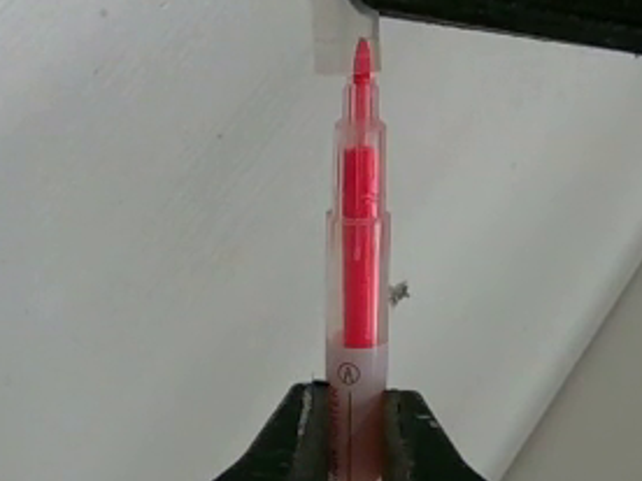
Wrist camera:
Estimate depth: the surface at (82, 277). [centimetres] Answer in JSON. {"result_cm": 34.7}
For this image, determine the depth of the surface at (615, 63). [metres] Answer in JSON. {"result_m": 0.598}
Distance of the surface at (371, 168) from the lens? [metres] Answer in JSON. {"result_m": 0.136}
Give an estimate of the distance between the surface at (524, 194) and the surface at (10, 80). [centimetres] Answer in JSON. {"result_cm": 35.3}
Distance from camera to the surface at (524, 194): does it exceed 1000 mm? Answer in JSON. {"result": false}
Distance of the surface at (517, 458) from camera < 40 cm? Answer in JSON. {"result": false}
